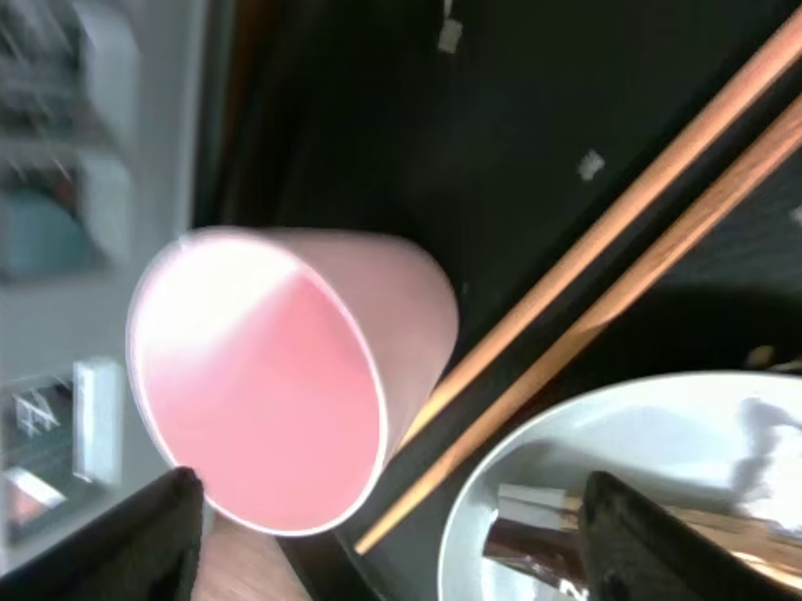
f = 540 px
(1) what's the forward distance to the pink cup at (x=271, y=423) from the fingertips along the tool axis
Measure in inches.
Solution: 2.4
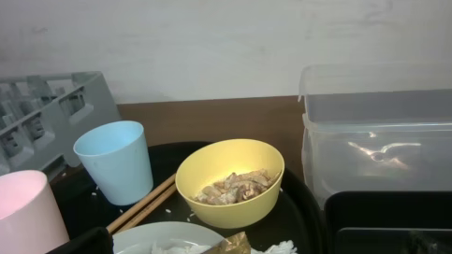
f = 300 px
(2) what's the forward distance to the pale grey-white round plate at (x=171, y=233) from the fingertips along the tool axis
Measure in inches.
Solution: 6.4
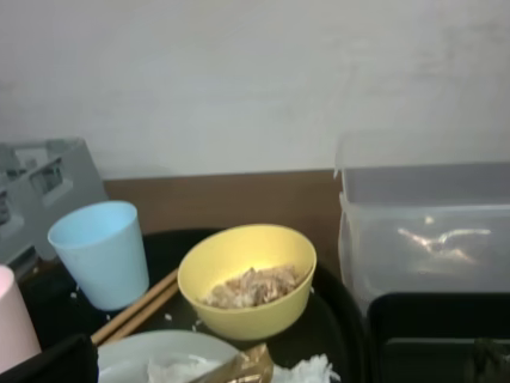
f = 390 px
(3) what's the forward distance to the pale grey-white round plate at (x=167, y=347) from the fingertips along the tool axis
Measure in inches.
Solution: 6.3
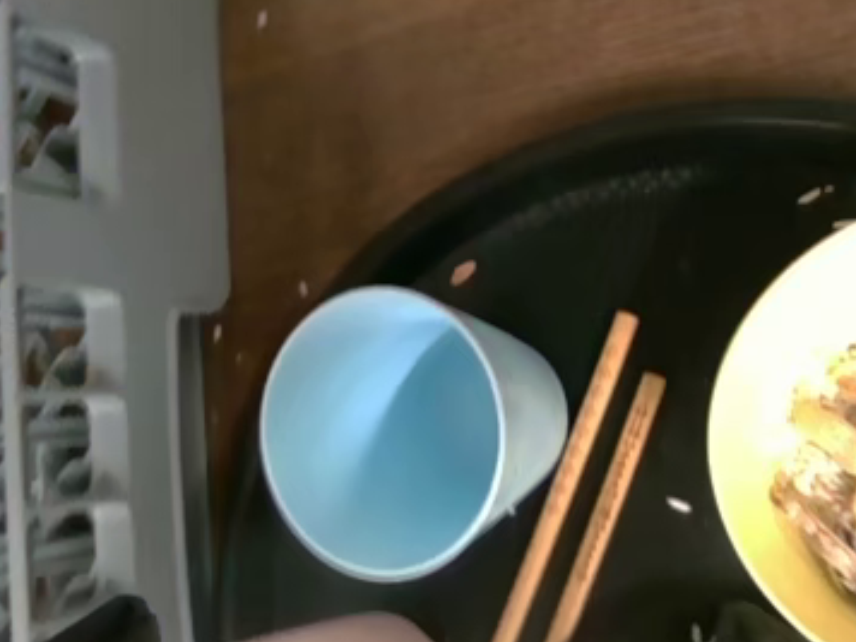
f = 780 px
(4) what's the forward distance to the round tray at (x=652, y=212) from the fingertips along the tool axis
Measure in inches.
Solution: 7.2
